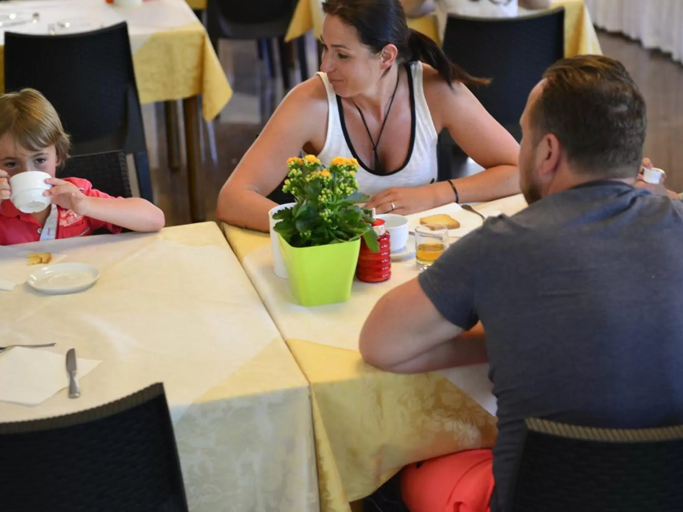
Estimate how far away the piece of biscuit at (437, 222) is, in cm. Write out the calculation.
Endpoints: (419, 223), (459, 222)
True size ≈ 8.4 cm
Size in pixels = √((459 - 419)² + (223 - 222)²) = 40 px
Focal length ≈ 1020 px
Distance = focal length · true size / size in pixels = 1020 · 8.4 / 40 = 214.2 cm
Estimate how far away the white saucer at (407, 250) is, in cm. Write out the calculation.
Endpoints: (391, 261), (414, 241)
True size ≈ 5.9 cm
Size in pixels = √((414 - 391)² + (261 - 241)²) = 30 px
Distance = focal length · true size / size in pixels = 1020 · 5.9 / 30 = 200.6 cm
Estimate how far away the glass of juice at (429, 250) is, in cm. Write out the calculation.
Endpoints: (422, 224), (422, 270)
True size ≈ 8.9 cm
Size in pixels = 270 - 224 = 46 px
Distance = focal length · true size / size in pixels = 1020 · 8.9 / 46 = 197.3 cm
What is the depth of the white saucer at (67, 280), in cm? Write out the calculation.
Endpoints: (26, 281), (99, 274)
True size ≈ 13.8 cm
Size in pixels = √((99 - 26)² + (281 - 274)²) = 73 px
Distance = focal length · true size / size in pixels = 1020 · 13.8 / 73 = 192.8 cm
